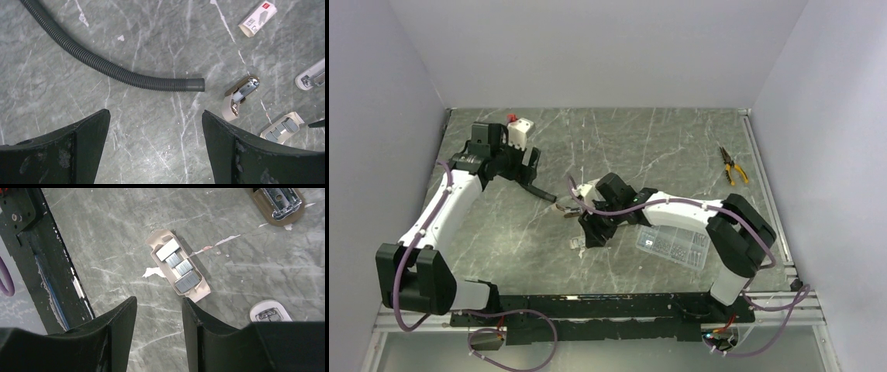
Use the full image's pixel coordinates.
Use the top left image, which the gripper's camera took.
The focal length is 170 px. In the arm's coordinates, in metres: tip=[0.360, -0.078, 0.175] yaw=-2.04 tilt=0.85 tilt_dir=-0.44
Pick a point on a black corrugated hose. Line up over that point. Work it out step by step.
Black corrugated hose: pixel (114, 73)
Where the gripper would land: (162, 99)
Error right in the picture ≈ -0.082 m
Error up in the picture ≈ 0.046 m
Picture right, in the arm's axes = (cos(yaw), sin(yaw)) = (cos(-2.04), sin(-2.04)) = (-0.452, -0.892)
Picture up, in the arm's axes = (-sin(yaw), cos(yaw)) = (0.892, -0.452)
Move = error right × picture right + error up × picture up = -0.082 × (-0.452, -0.892) + 0.046 × (0.892, -0.452) = (0.078, 0.052) m
New position = tip + move = (0.360, -0.078) + (0.078, 0.052) = (0.438, -0.026) m
Distance to move = √(0.078² + 0.052²) = 0.094 m
Lined up to begin with (within 0.02 m)? 0.094 ≥ 0.02, so no
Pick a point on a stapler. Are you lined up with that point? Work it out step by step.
Stapler: pixel (240, 96)
Where the gripper would land: (162, 99)
Error right in the picture ≈ 0.136 m
Error up in the picture ≈ 0.008 m
Picture right, in the arm's axes = (cos(yaw), sin(yaw)) = (cos(-2.04), sin(-2.04)) = (-0.452, -0.892)
Picture up, in the arm's axes = (-sin(yaw), cos(yaw)) = (0.892, -0.452)
Move = error right × picture right + error up × picture up = 0.136 × (-0.452, -0.892) + 0.008 × (0.892, -0.452) = (-0.054, -0.125) m
New position = tip + move = (0.360, -0.078) + (-0.054, -0.125) = (0.306, -0.203) m
Distance to move = √((-0.054)² + (-0.125)²) = 0.136 m
Lined up (within 0.02 m)? 0.136 ≥ 0.02, so no
